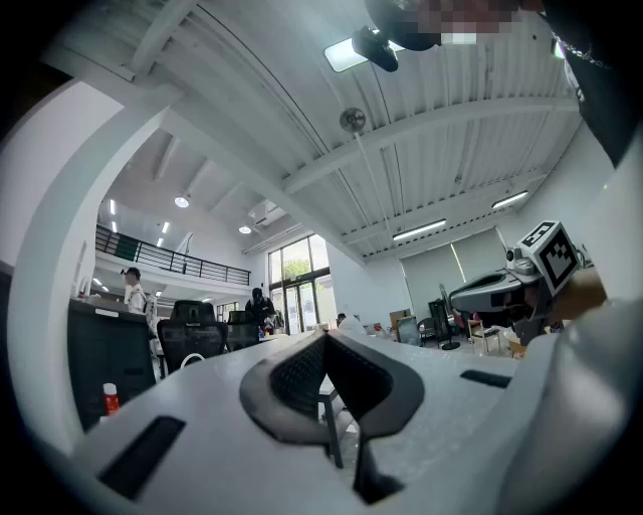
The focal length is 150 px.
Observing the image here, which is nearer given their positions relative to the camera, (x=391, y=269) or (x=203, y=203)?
(x=391, y=269)

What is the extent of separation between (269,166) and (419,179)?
2.202m

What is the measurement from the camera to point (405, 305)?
4.243 meters

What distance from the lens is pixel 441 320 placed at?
317.9 cm

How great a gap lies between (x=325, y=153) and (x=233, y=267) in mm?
7546

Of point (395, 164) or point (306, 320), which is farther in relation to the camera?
point (306, 320)

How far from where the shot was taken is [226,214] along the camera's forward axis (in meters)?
6.718

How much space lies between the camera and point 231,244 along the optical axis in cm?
735.7

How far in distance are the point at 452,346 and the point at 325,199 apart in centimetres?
397.6

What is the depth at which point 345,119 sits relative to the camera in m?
0.932

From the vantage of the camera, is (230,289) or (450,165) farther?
(230,289)

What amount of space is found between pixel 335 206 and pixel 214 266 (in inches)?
261.98

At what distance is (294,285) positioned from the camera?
6.743 m

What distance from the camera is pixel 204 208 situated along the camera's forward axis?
6206 millimetres

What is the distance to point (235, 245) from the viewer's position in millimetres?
7552

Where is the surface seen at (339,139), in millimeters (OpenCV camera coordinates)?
(180, -1271, 1406)

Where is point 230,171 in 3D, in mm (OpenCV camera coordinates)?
(-917, -847, 1266)
